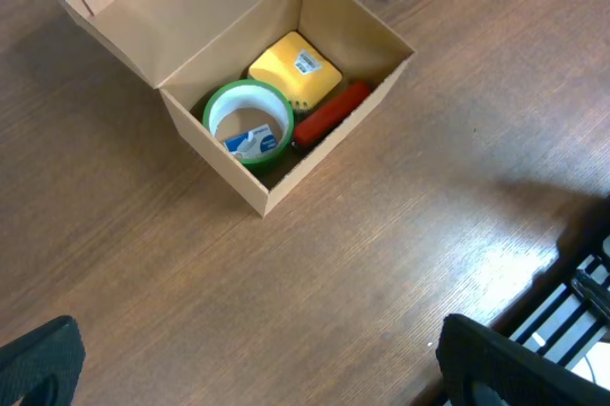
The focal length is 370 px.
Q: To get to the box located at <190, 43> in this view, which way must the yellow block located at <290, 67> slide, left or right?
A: left
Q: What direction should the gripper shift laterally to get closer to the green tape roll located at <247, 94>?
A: left
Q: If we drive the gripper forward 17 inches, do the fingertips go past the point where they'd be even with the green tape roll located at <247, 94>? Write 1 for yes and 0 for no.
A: 1
